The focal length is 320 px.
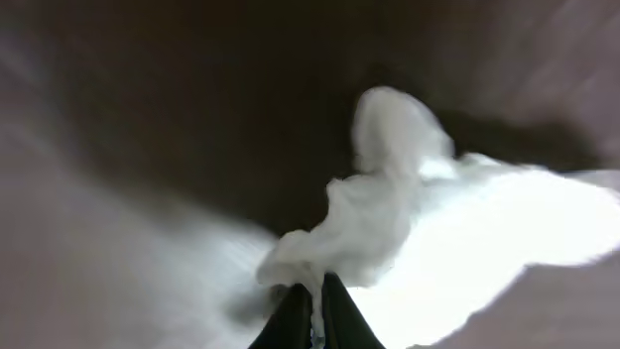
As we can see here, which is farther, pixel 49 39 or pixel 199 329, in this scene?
pixel 199 329

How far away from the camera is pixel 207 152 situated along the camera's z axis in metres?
0.096

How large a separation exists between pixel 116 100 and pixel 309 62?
0.174 ft

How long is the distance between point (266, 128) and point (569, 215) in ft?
0.409

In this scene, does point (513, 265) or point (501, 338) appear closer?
point (513, 265)

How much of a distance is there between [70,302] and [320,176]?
0.311 feet

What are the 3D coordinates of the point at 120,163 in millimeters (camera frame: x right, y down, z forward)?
(-55, -3, 93)

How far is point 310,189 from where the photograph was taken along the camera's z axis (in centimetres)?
10.6

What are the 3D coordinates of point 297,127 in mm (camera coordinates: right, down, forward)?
(-4, -14, 97)

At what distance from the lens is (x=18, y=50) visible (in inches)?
3.09

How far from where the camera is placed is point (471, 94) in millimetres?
102

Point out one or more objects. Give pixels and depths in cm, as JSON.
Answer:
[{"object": "tissue", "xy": [410, 195], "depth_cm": 10.7}]

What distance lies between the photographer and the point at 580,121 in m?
0.112

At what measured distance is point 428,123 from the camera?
0.333ft

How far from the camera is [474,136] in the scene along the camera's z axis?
107 millimetres

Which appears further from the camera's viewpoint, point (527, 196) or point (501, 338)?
point (501, 338)

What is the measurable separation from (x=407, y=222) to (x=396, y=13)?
65mm

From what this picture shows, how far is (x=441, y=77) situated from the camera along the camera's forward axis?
98mm
